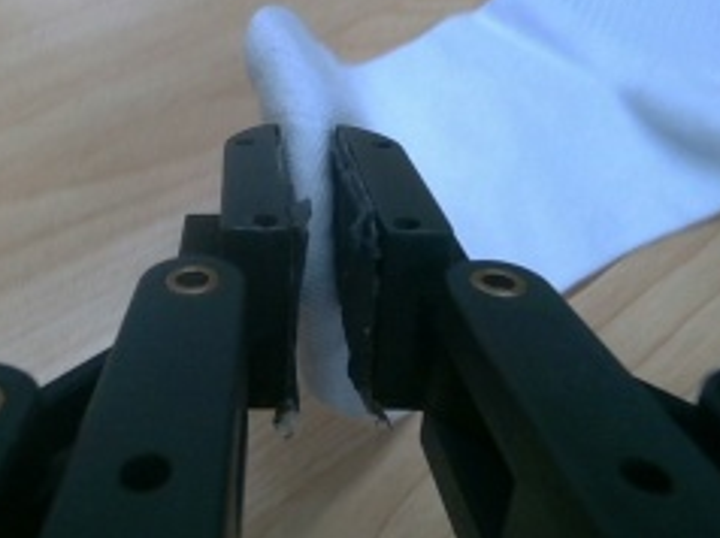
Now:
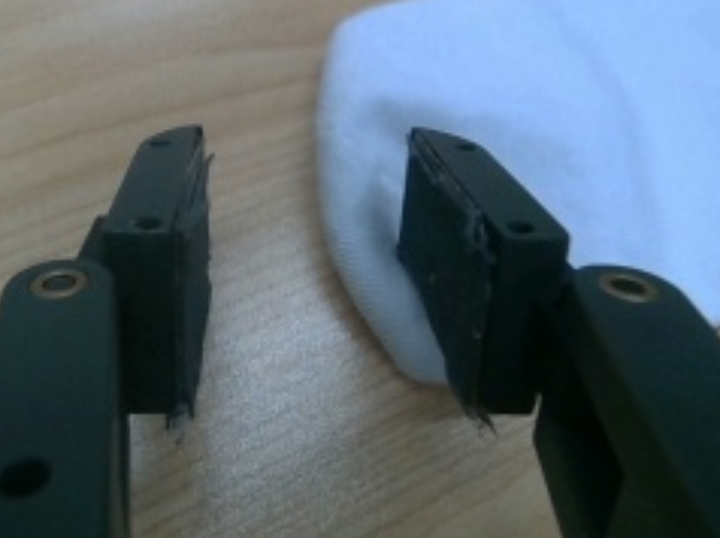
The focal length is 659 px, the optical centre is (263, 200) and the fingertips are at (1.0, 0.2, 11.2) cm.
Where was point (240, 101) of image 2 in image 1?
[54, 240]
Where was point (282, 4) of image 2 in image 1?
[92, 135]
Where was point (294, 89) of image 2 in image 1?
[100, 220]
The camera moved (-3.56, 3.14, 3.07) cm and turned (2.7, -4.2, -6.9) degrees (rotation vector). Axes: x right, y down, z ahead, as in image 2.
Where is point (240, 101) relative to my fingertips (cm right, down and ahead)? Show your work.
Match in image 1: (54, 240)
Lens distortion: small
Without the rotation = (54, 240) rotated by (-2.7, 4.2, 6.9) degrees = (100, 248)
Parallax in y = 248 − 101 = 147 px
Pixels from centre = 248 − 200 = 48 px
Depth = (focal length × move down − pixels from centre × move ahead) / parallax = (659 × 3.14 − 48 × 3.07) / 147 = (2069.26 − 147.36) / 147 = 1921.9 / 147 = 13.1 cm
Right of the camera = (x − centre x) × depth / focal length = (240 − 263) × 13.1 / 659 = -0.5 cm
Down from the camera = (y − centre y) × depth / focal length = (101 − 200) × 13.1 / 659 = -2.0 cm
From the fingertips = (right, down, depth) − fingertips = (-0.5, -2.0, 13.1) − (1.0, 0.2, 11.2) = (-1.5, -2.2, 1.9) cm
Would closing now pinch that exact spot? no
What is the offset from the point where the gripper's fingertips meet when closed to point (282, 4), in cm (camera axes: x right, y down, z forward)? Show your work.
Match in image 1: (92, 135)
Lens distortion: small
Without the rotation = (92, 135) rotated by (-2.7, 4.2, 6.9) degrees = (150, 150)
Parallax in y = 150 − 4 = 146 px
Pixels from centre = 150 − 200 = -50 px
Depth = (focal length × move down − pixels from centre × move ahead) / parallax = (659 × 3.14 − (-50) × 3.07) / 146 = (2069.26 − (-153.5)) / 146 = 2222.76 / 146 = 15.2 cm
Right of the camera = (x − centre x) × depth / focal length = (282 − 263) × 15.2 / 659 = 0.4 cm
Down from the camera = (y − centre y) × depth / focal length = (4 − 200) × 15.2 / 659 = -4.5 cm
From the fingertips = (right, down, depth) − fingertips = (0.4, -4.5, 15.2) − (1.0, 0.2, 11.2) = (-0.6, -4.7, 4.0) cm
Would closing now pinch that exact spot? no
